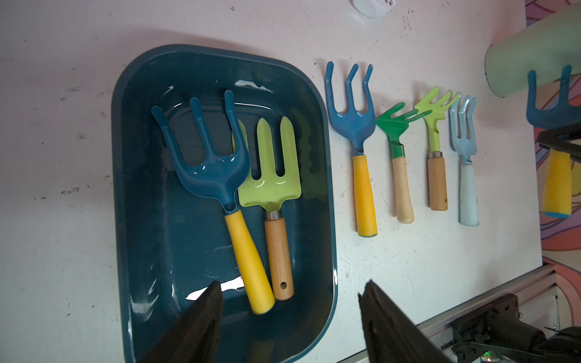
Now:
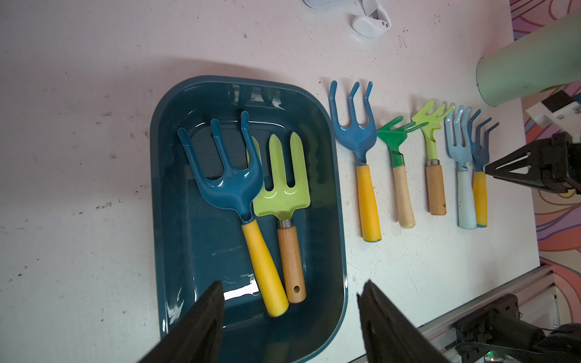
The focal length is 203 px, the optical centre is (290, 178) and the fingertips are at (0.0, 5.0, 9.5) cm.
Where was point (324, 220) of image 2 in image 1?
[315, 212]
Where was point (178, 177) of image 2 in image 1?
[153, 161]
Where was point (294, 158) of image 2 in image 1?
[284, 144]
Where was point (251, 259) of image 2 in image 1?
[235, 252]
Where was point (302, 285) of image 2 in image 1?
[290, 281]
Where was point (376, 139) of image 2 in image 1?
[375, 128]
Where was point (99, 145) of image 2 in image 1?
[64, 123]
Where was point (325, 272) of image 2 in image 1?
[315, 268]
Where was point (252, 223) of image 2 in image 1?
[236, 214]
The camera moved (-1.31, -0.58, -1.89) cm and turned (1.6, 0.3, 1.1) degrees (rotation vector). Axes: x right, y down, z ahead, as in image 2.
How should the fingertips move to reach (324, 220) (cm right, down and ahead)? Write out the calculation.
Same point in image 1: (315, 212)
Lens distortion: small
With the camera's turn undone = (315, 212) rotated by (-1.6, -0.3, -1.1) degrees = (315, 217)
Shift in x = 315 - 324 = -9 px, too small to triangulate
Depth by eye ≈ 23.1 cm
Right of the camera ≈ 3.9 cm
Down from the camera ≈ 4.4 cm
Offset = (right, down, depth) - fingertips = (3.9, 4.4, 23.1) - (0.0, 5.0, 9.5) = (3.9, -0.6, 13.6) cm
Between the fingers? no
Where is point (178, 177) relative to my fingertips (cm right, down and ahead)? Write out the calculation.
Same point in image 1: (153, 161)
Lens distortion: small
With the camera's turn undone = (153, 161) rotated by (-1.6, -0.3, -1.1) degrees = (151, 169)
Shift in x = 151 - 178 = -27 px
Pixels from centre = 151 - 290 = -139 px
Depth = (focal length * move right - pixels from centre * move ahead) / shift = (203 * (-1.31) - (-139) * (-1.89)) / (-27) = (-265.93 - 262.71) / (-27) = -528.64 / (-27) = 19.6 cm
Right of the camera = (x - centre x) * depth / focal length = (178 - 290) * 19.6 / 203 = -10.8 cm
Down from the camera = (y - centre y) * depth / focal length = (177 - 178) * 19.6 / 203 = -0.1 cm
Offset = (right, down, depth) - fingertips = (-10.8, -0.1, 19.6) - (0.0, 5.0, 9.5) = (-10.8, -5.1, 10.1) cm
Between the fingers? no
